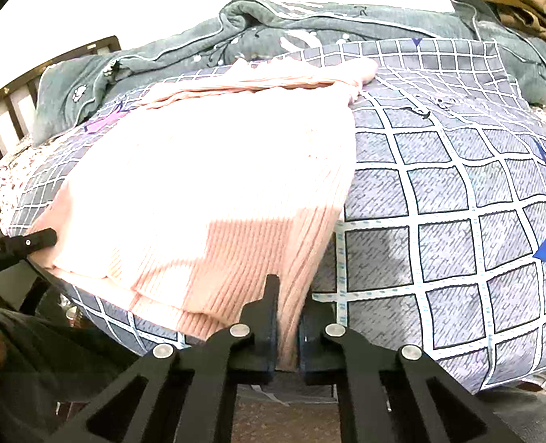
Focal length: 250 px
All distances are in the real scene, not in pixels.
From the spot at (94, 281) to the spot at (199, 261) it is 3.8 inches.
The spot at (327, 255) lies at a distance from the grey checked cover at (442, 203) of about 3.0 inches.
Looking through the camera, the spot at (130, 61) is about 20.4 inches away.
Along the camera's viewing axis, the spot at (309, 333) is 3.0 inches out.
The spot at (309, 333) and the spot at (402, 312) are 2.3 inches apart.
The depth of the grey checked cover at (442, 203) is 4.7 inches.
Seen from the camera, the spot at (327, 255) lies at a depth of 5.1 inches.
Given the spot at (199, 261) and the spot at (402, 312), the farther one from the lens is the spot at (199, 261).
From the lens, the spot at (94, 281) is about 5.7 inches away.
